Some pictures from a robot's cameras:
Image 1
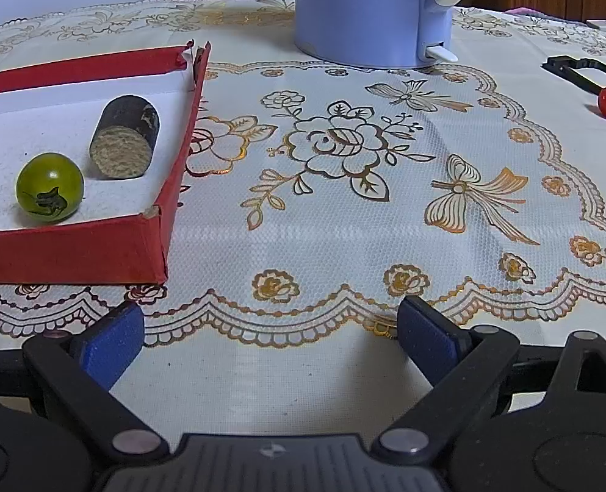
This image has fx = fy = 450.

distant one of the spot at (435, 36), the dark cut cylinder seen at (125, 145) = spot at (435, 36)
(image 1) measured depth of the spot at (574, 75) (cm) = 35.6
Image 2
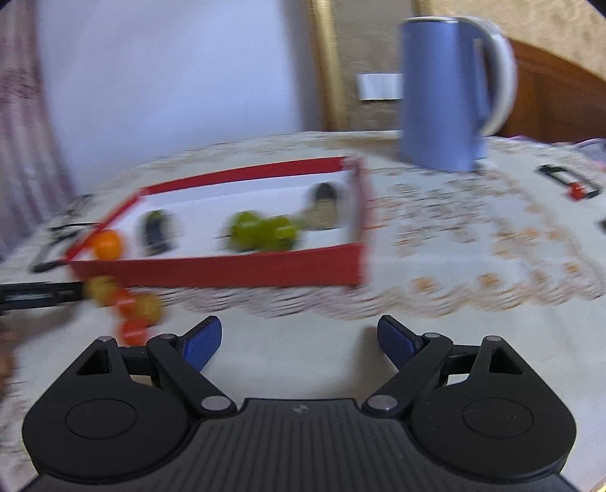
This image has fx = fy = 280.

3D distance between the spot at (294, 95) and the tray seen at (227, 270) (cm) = 87.1
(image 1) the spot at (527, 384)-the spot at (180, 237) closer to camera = spot at (527, 384)
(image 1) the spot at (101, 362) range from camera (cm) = 10.1
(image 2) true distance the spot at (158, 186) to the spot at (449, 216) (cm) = 37.9
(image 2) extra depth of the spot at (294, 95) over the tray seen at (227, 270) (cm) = 67.4
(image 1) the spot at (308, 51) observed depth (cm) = 37.5
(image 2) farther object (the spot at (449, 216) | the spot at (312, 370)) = spot at (449, 216)
